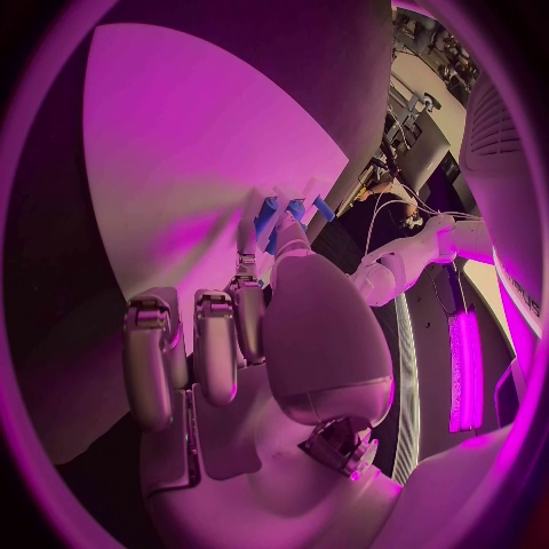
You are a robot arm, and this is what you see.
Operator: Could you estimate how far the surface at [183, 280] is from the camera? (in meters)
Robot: 0.13 m.
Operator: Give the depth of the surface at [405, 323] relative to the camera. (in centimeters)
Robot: 202 cm.
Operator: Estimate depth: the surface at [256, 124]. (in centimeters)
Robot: 8 cm.
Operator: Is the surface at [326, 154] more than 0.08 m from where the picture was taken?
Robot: Yep.
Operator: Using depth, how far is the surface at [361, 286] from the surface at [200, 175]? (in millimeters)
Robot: 342 mm.
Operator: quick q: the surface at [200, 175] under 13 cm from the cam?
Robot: Yep.
